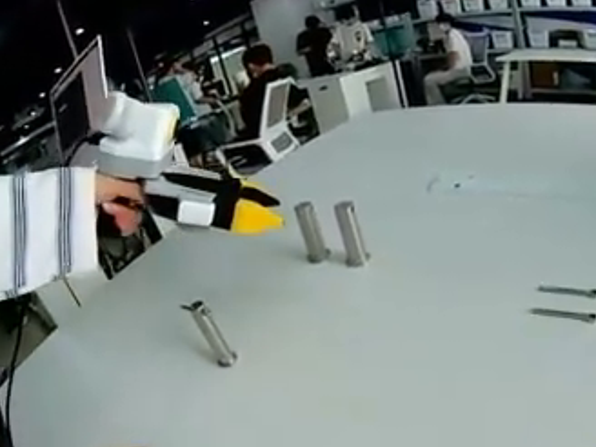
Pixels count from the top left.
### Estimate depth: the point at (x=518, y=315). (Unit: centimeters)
25.0 centimeters.

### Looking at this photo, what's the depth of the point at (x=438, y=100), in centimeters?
I'd estimate 419.1 centimeters.

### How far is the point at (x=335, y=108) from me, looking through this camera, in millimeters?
It's 3566 millimeters away.

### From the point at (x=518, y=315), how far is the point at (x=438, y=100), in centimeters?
It comes to 447.4 centimeters.

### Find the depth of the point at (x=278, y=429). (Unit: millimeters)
I'd say 233 millimeters.

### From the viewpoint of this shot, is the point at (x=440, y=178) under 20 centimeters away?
no

